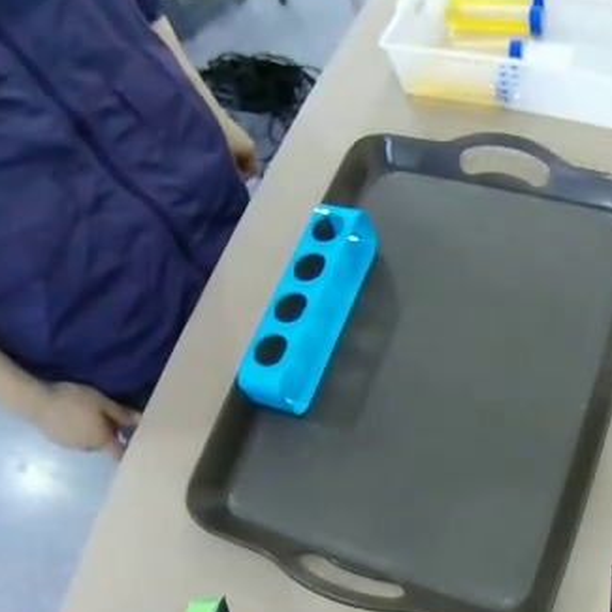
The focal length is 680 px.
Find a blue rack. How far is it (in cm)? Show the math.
Pixel: (292, 345)
Edge pixels: (267, 405), (351, 209)
Span in pixels = sqrt((351 - 267)^2 + (405 - 209)^2) = 213 px
Actual span ≈ 17.2 cm
Distance = focal length * actual span / span in pixels = 680 * 17.2 / 213 = 54.9 cm
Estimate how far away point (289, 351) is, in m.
0.51
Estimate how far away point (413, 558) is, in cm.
48.8
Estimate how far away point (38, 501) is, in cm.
168.6
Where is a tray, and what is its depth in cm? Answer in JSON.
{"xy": [426, 490], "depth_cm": 50.4}
